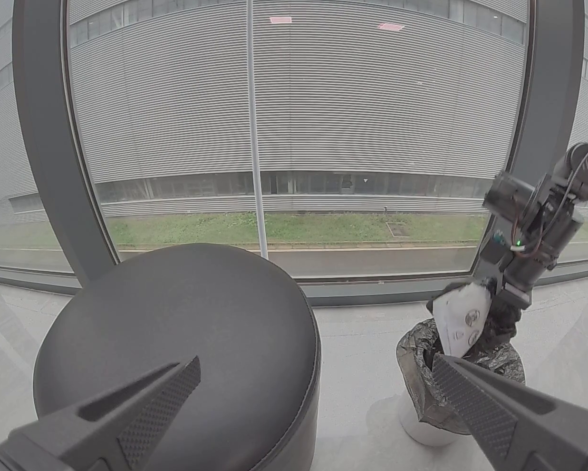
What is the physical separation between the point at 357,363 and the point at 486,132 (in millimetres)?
806

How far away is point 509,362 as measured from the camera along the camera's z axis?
1.108ft

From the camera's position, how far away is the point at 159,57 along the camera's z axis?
0.54m

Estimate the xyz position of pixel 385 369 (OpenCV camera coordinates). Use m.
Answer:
(0.250, 0.376, 0.608)

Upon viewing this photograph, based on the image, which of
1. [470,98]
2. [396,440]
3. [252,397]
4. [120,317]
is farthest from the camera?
[470,98]

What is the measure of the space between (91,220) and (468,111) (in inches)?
49.93

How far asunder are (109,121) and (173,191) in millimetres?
305

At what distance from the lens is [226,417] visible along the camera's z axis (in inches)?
5.94

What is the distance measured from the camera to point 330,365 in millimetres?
636

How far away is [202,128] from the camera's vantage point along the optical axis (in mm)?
642

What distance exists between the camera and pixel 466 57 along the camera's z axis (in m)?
0.50

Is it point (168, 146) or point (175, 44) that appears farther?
point (168, 146)

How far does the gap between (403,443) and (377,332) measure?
1.118 ft

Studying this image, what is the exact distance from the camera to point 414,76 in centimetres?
55.0

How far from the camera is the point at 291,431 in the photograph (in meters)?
0.15

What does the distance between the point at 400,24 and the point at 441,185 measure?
0.49m

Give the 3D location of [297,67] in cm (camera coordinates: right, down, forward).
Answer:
(0.4, -43.0, 56.0)

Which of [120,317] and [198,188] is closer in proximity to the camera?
[120,317]

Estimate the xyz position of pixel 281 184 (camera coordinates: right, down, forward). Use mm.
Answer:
(-39, -149, 721)

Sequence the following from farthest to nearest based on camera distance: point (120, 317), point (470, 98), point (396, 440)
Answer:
point (470, 98)
point (396, 440)
point (120, 317)

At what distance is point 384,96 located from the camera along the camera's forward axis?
22.98 inches

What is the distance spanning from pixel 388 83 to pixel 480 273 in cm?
82.2
